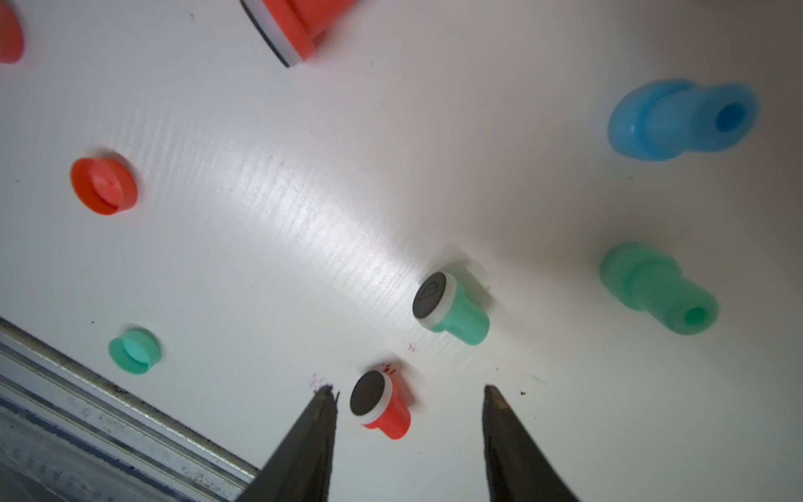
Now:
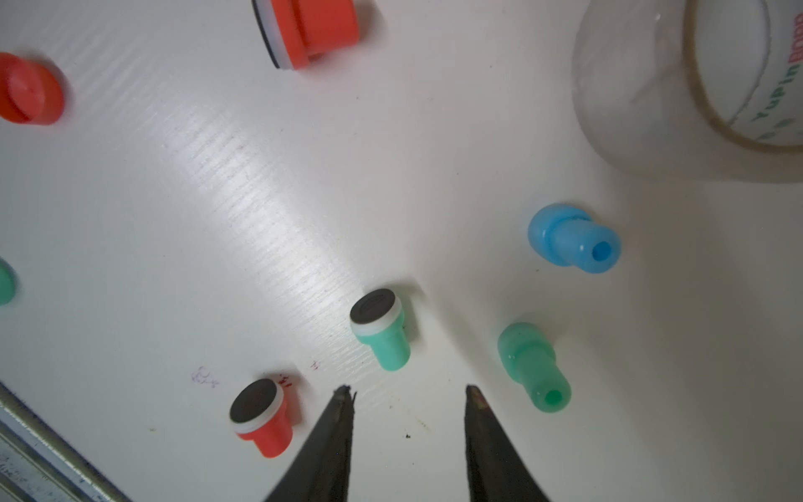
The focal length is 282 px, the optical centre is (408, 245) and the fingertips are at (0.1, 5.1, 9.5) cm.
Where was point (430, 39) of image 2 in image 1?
out of view
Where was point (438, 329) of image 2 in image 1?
[518, 285]
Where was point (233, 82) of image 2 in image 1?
[253, 102]
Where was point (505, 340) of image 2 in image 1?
[610, 269]
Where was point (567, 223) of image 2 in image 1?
[664, 102]
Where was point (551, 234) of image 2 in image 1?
[643, 125]
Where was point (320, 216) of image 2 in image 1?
[373, 203]
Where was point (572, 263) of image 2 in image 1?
[684, 149]
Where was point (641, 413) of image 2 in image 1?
out of view
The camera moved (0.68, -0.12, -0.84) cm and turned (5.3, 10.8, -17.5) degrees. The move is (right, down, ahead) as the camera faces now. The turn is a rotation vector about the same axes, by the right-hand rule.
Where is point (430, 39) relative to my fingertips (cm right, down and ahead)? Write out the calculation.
Same point in image 1: out of view, so can't triangulate
Depth ≈ 12.3 cm
Right of the camera ≈ 1.0 cm
Down from the camera ≈ -8.4 cm
From the fingertips = (right, down, depth) − fingertips = (1.0, -8.4, 12.3) − (0.1, 5.1, 9.5) = (0.9, -13.5, 2.8) cm
Between the fingers? no
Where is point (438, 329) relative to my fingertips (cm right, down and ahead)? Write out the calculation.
Same point in image 1: (518, 285)
Lens distortion: small
With the camera's turn undone = (518, 285) rotated by (-5.3, -10.8, 17.5) degrees = (443, 332)
Shift in x = 443 − 438 = 5 px, too small to triangulate
Depth ≈ 15.7 cm
Right of the camera ≈ 1.7 cm
Down from the camera ≈ 4.3 cm
From the fingertips = (right, down, depth) − fingertips = (1.7, 4.3, 15.7) − (0.1, 5.1, 9.5) = (1.6, -0.8, 6.2) cm
Between the fingers? no
